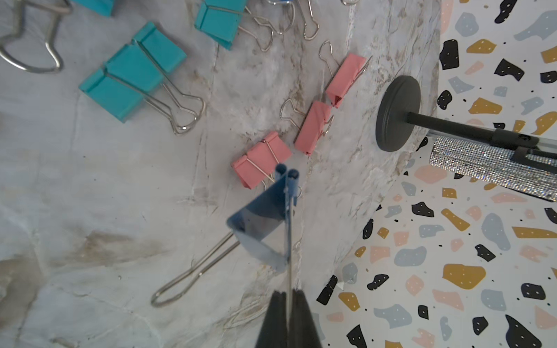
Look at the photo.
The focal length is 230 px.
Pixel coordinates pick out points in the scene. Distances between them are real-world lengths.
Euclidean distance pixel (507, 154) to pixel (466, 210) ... 25 centimetres
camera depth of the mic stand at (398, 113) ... 34 centimetres
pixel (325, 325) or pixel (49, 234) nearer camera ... pixel (49, 234)
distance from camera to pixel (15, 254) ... 14 centimetres
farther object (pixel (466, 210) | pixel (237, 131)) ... pixel (466, 210)
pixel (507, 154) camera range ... 24 centimetres
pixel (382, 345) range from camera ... 38 centimetres
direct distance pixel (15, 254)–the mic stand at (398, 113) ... 40 centimetres
